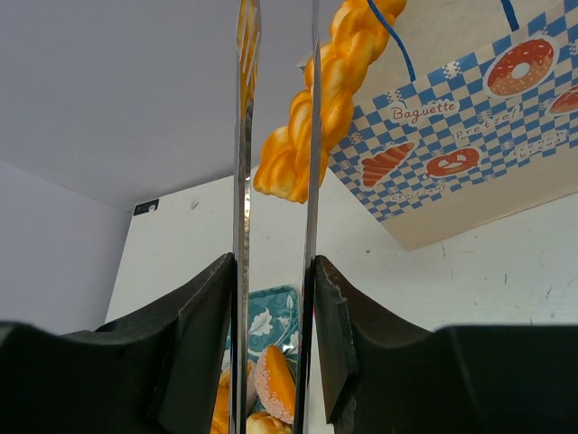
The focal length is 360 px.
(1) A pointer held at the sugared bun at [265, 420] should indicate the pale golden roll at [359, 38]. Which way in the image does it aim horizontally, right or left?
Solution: Right
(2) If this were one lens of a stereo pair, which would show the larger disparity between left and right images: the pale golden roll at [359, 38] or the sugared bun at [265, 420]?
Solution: The pale golden roll
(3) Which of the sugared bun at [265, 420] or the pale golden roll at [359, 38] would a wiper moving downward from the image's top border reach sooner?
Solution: The pale golden roll
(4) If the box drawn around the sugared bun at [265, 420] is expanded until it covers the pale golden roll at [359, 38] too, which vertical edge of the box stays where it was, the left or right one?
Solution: Left
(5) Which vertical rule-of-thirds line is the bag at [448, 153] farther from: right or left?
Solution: Left
